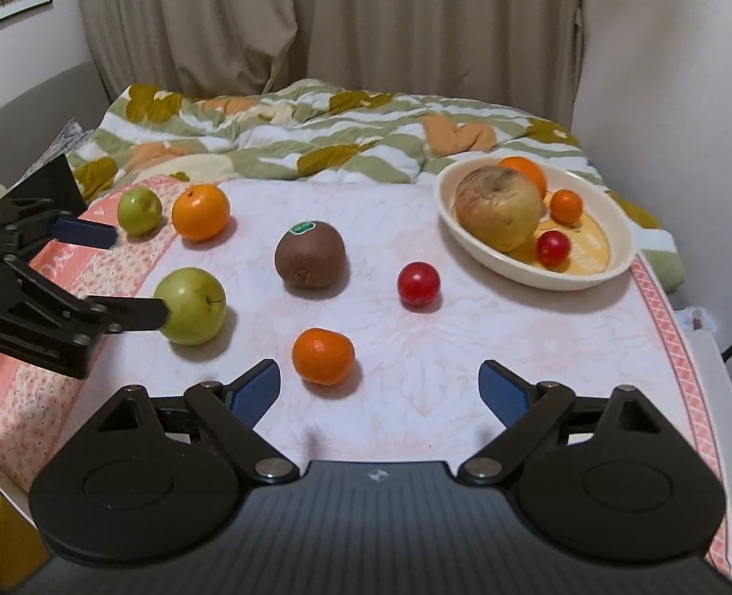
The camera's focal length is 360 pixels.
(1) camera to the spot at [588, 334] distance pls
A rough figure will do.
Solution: 23 cm
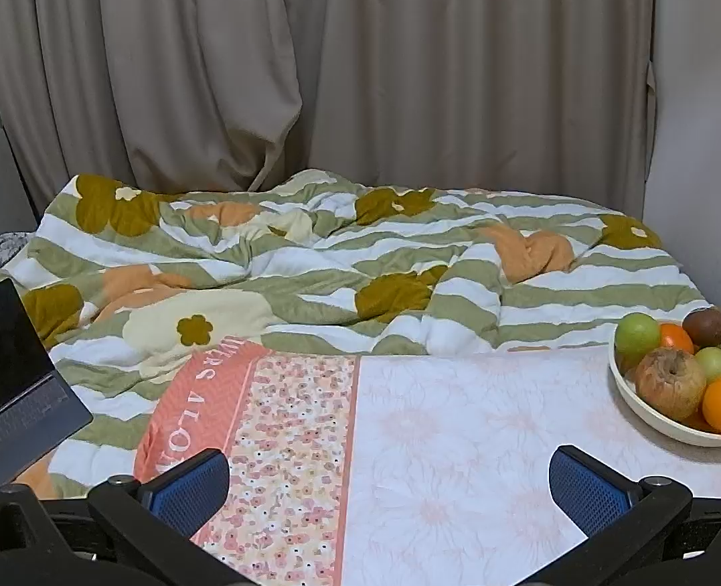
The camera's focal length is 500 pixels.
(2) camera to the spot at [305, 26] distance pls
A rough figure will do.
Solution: 133 cm
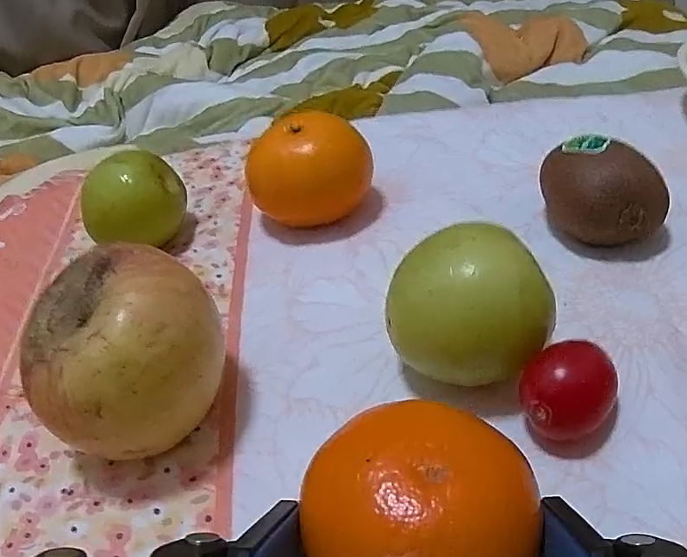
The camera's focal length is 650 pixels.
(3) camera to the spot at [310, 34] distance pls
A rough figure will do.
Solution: 116 cm
